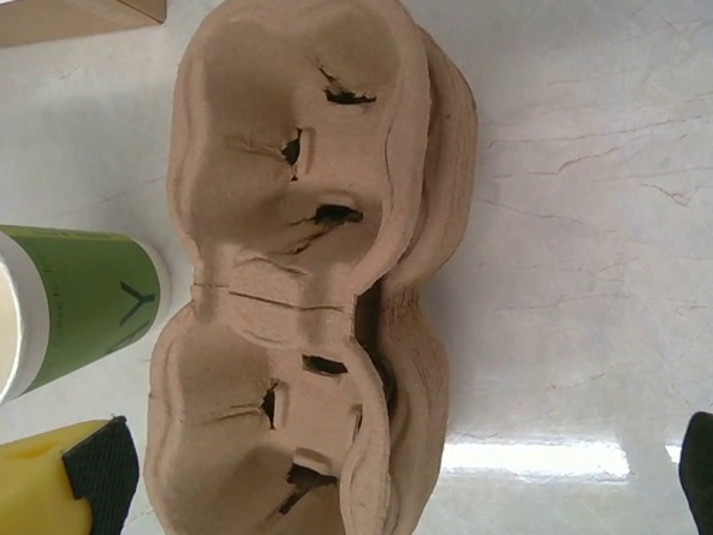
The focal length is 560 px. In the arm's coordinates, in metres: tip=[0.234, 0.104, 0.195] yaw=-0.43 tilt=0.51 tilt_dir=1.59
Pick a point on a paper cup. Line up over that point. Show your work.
Paper cup: at (47, 302)
Going straight down, the gripper lands at: (493, 306)
Error right in the image ≈ -0.169 m
Error up in the image ≈ 0.011 m
Image right, in the arm's axes = (cos(yaw), sin(yaw)) = (cos(-0.43), sin(-0.43)) = (0.909, -0.417)
Image up, in the arm's axes = (-sin(yaw), cos(yaw)) = (0.417, 0.909)
Move = error right × image right + error up × image up = -0.169 × (0.909, -0.417) + 0.011 × (0.417, 0.909) = (-0.149, 0.080) m
Goal = tip + move = (0.234, 0.104) + (-0.149, 0.080) = (0.085, 0.184) m
Distance to move = √((-0.149)² + 0.080²) = 0.169 m
Lined up to begin with (within 0.02 m)? 0.169 ≥ 0.02, so no
